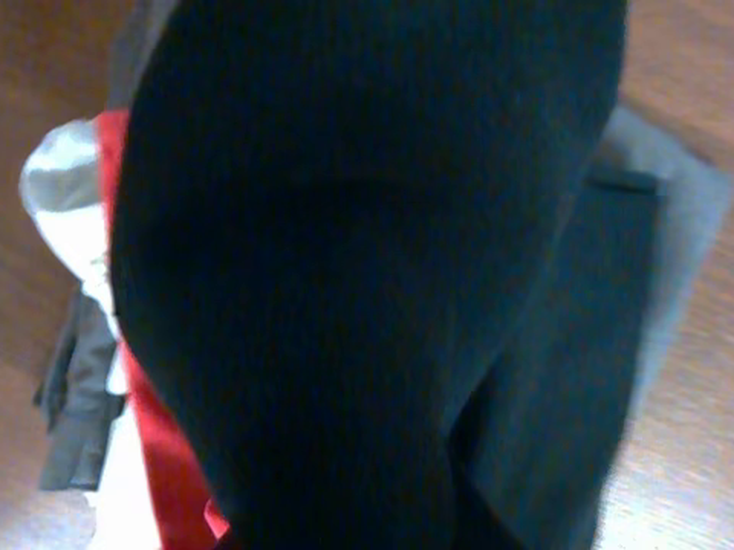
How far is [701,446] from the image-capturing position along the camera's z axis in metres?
0.28

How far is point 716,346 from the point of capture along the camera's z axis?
272 millimetres

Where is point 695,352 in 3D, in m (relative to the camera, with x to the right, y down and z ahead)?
(0.184, 0.043, 0.273)

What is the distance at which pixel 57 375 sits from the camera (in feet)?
0.85

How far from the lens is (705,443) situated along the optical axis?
0.28 meters

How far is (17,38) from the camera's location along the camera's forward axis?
0.28 m

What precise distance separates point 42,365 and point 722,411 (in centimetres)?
39.0

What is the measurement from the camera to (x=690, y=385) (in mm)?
274

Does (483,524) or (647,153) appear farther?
(647,153)

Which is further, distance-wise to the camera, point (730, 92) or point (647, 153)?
point (730, 92)

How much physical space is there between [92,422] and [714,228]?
12.75 inches

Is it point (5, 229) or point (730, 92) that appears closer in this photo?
point (730, 92)

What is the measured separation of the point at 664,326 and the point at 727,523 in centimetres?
13.8

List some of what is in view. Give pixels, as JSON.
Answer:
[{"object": "black garment", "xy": [373, 262]}]

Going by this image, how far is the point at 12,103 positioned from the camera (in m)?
0.28

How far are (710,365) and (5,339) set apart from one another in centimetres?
40.3

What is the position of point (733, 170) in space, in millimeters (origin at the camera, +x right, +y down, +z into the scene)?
(202, -58, 268)

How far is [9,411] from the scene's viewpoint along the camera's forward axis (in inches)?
11.46
